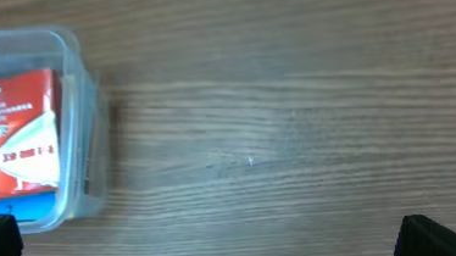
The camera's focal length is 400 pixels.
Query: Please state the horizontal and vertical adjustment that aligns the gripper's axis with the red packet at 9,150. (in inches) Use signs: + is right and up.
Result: (-5.3, -3.1)
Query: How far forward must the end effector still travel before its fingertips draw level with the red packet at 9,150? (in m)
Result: 0.160
